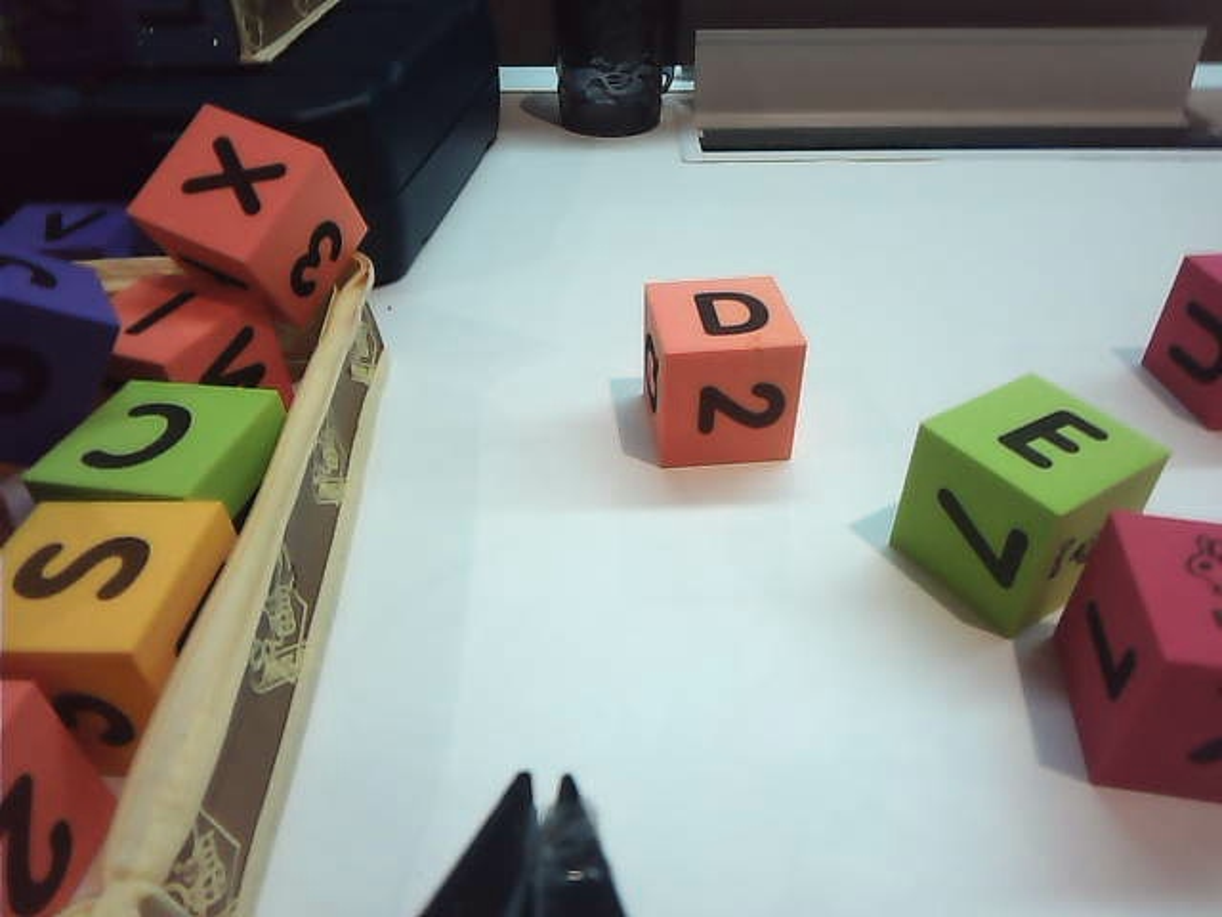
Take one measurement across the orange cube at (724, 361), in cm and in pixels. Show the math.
True size ≈ 6.9 cm
Edges: (720, 280), (730, 463)
Apparent size = √((730 - 720)² + (463 - 280)²) = 183 px
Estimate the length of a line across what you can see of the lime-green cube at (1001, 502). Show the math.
True size ≈ 7.1 cm
Edges: (937, 582), (1084, 401)
Apparent size = √((1084 - 937)² + (582 - 401)²) = 233 px
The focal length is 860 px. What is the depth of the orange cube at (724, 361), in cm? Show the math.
Depth = focal length · true size / apparent size = 860 · 6.9 / 183 = 32.4 cm
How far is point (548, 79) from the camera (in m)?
0.697
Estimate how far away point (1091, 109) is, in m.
0.654
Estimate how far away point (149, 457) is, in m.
0.243
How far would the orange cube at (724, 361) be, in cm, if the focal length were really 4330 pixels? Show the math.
Depth = focal length · true size / apparent size = 4330 · 6.9 / 183 = 163.3 cm
